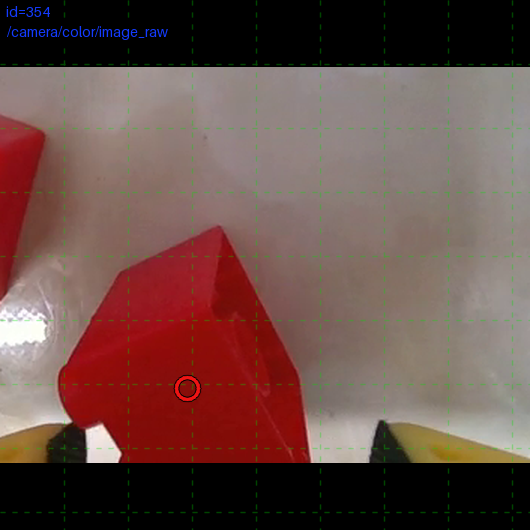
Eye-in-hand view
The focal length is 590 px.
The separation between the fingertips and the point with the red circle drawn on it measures 2.6cm.
